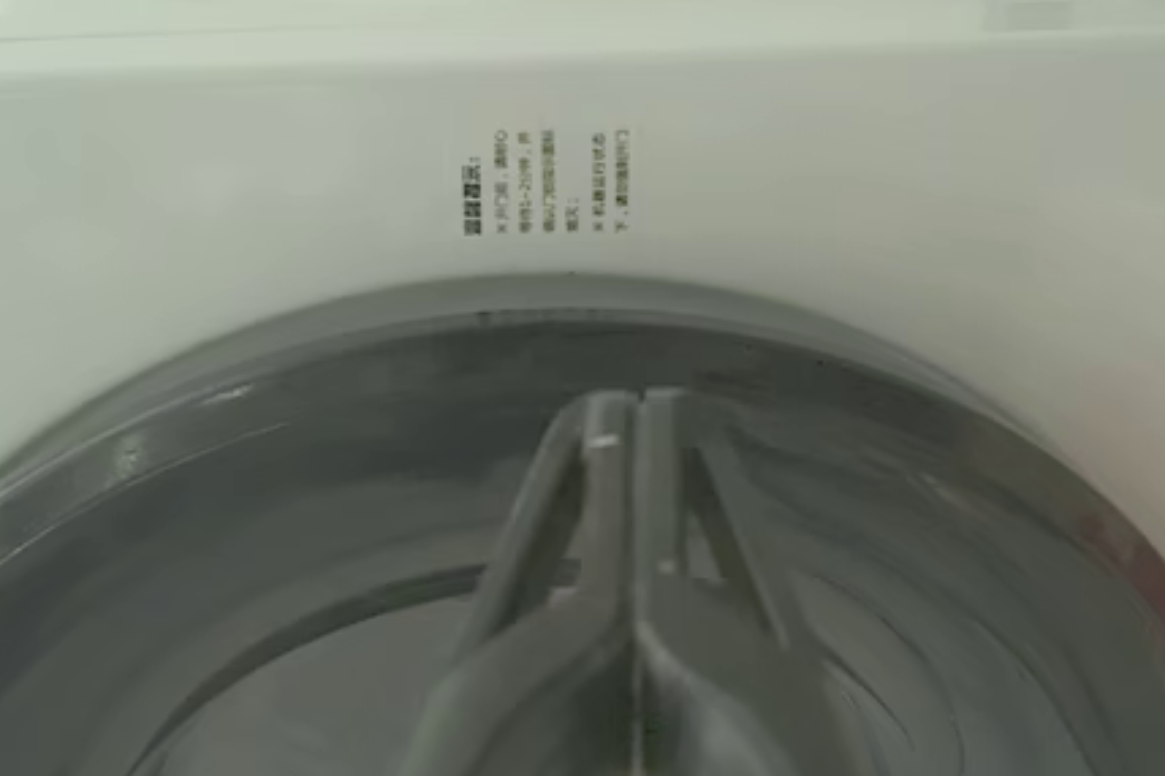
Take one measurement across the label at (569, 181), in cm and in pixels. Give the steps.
Physical size: about 5.1 cm
Opposite edges: (457, 181), (634, 181)
Size in pixels = 634 - 457 = 177 px
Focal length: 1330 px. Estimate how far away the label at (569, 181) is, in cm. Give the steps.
Distance = focal length * physical size / size in pixels = 1330 * 5.1 / 177 = 38.3 cm
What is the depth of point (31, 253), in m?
0.371
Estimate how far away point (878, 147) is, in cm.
39.9
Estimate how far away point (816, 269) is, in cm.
40.8
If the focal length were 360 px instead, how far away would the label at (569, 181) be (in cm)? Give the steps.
Distance = focal length * physical size / size in pixels = 360 * 5.1 / 177 = 10.4 cm
